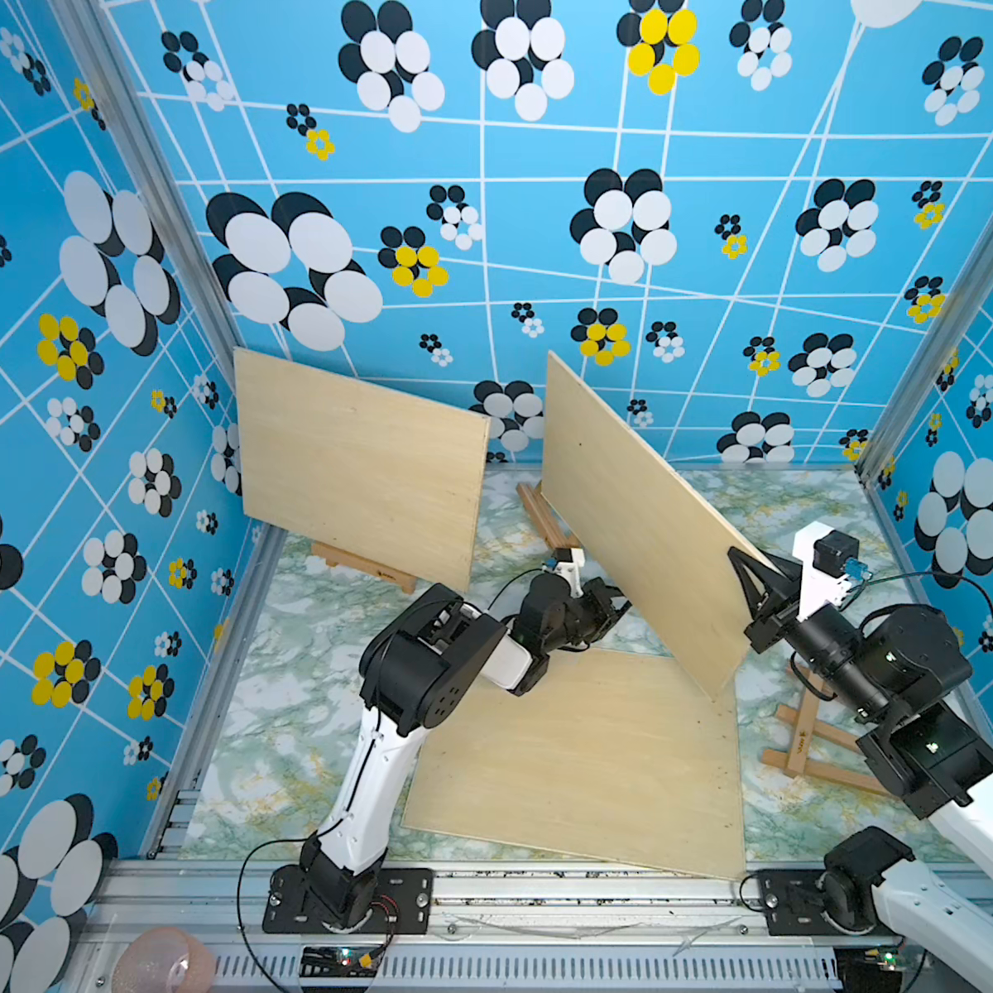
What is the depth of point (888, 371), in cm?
109.3
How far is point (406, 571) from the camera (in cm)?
100.0
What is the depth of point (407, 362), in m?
1.094
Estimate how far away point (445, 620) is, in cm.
65.5
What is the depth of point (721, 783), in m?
0.842
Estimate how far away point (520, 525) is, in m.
1.136
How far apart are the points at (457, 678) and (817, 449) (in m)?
0.965
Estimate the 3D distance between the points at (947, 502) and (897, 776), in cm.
70.3
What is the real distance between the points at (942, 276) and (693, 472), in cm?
50.4
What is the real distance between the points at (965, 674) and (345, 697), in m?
0.789
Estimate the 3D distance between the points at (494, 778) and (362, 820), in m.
0.259
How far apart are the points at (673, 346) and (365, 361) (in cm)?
54.9
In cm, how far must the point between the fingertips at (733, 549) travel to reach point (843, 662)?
15.4
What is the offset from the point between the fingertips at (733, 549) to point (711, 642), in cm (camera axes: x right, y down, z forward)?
0.4, 12.0, 10.0
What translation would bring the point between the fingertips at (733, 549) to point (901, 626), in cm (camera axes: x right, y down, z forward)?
8.9, 5.6, -15.8
